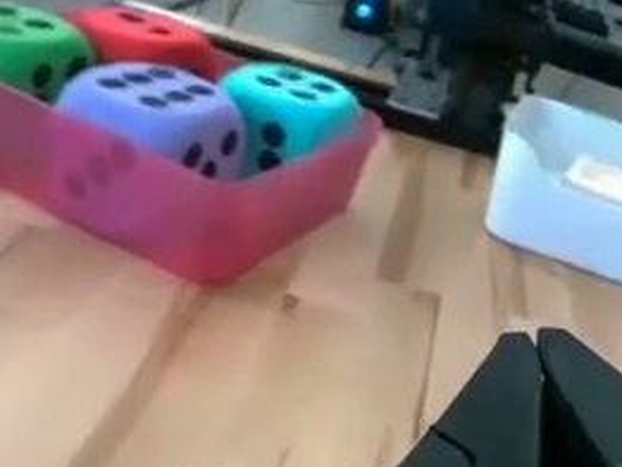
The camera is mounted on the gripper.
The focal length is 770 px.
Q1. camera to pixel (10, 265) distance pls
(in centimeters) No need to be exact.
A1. 43

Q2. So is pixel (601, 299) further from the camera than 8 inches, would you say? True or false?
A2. True.

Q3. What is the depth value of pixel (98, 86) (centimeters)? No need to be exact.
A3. 44

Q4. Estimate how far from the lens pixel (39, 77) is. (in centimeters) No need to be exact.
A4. 49

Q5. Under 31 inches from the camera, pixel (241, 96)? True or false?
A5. True.

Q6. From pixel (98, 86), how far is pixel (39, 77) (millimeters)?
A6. 67

